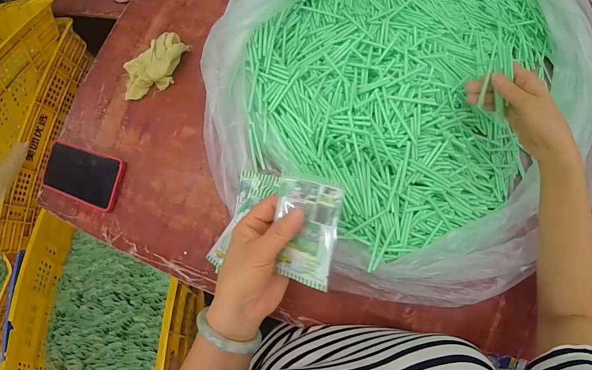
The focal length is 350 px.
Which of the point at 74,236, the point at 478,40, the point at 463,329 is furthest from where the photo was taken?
the point at 74,236

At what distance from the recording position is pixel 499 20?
409mm

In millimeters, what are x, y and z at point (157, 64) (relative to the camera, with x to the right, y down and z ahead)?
(-202, -175, 450)

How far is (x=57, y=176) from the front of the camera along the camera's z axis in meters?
0.464

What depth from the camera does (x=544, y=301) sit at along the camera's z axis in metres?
0.313

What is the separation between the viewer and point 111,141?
46.7cm

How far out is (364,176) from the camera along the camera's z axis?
374 millimetres

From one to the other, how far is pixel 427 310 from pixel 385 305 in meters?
0.056

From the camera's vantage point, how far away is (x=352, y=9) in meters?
0.411

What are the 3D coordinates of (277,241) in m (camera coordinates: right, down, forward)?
(-0.016, 0.050, 0.303)

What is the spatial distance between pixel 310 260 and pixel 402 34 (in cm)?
31.1

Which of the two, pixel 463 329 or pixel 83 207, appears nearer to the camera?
pixel 463 329

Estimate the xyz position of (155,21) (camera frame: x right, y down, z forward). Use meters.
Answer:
(-0.238, -0.275, 0.498)

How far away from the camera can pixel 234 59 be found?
1.263ft

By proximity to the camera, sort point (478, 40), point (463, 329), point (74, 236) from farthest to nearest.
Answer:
point (74, 236) > point (478, 40) > point (463, 329)

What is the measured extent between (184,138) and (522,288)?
50.7 centimetres

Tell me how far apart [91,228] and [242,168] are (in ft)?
0.828

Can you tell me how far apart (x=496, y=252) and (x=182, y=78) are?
486 millimetres

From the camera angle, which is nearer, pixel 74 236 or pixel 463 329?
pixel 463 329

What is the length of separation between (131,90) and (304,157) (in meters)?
0.294

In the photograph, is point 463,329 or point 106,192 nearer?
point 463,329

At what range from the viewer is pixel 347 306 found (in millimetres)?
402

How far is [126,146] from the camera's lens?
46.1 cm
